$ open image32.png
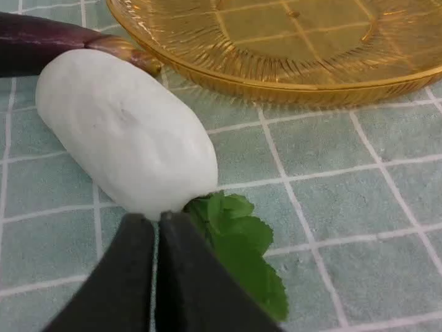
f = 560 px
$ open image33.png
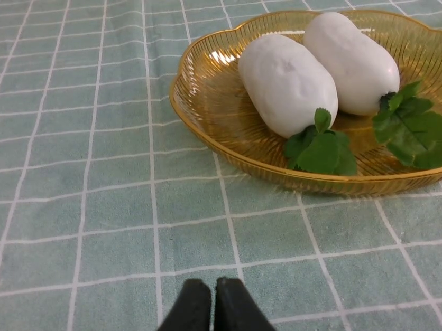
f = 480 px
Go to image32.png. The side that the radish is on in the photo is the left.
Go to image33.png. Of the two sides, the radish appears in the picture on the right.
